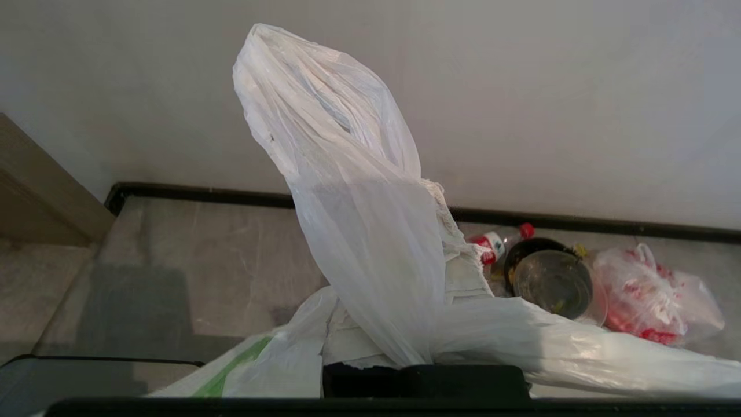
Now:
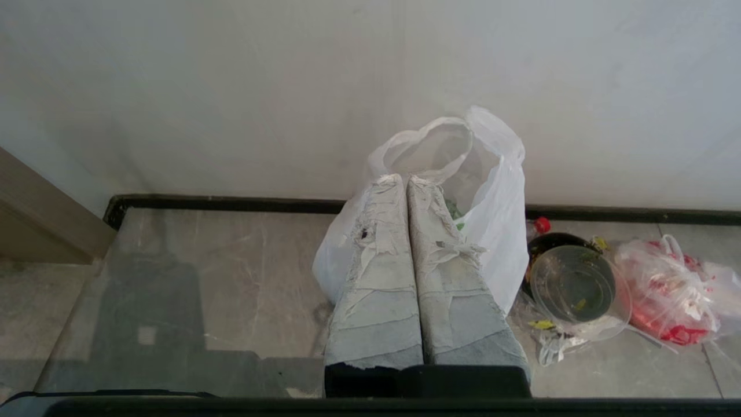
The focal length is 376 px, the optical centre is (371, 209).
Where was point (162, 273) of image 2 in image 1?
[158, 259]
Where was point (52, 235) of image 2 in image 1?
[55, 215]
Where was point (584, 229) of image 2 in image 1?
[566, 237]
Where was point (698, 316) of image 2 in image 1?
[667, 320]
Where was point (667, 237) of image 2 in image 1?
[641, 246]
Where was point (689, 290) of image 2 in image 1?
[659, 295]
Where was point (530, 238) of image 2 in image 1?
[514, 243]
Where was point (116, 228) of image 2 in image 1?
[115, 214]
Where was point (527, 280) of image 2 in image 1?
[510, 282]
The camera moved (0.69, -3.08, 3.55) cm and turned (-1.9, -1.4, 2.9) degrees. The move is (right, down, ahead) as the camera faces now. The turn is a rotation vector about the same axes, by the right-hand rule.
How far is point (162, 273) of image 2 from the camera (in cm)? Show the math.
Match in image 1: (158, 259)
Lens distortion: small
With the camera's turn undone = (158, 259) rotated by (1.9, 1.4, -2.9) degrees = (173, 256)
Disparity in y = 256 - 273 = -17 px
Pixels from centre = 256 - 209 = 47 px
Depth = (focal length * move down - pixels from centre * move ahead) / disparity = (376 * (-3.08) - 47 * 3.55) / (-17) = (-1158.08 - 166.85) / (-17) = -1324.93 / (-17) = 77.9 cm
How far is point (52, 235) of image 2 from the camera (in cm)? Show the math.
Match in image 1: (55, 215)
Lens distortion: small
With the camera's turn undone = (55, 215) rotated by (1.9, 1.4, -2.9) degrees = (71, 218)
Disparity in x = 71 - 52 = 19 px
Pixels from centre = 71 - 371 = -300 px
Depth = (focal length * move right - pixels from centre * move ahead) / disparity = (376 * 0.69 - (-300) * 3.55) / 19 = (259.44 - (-1065)) / 19 = 1324.44 / 19 = 69.7 cm
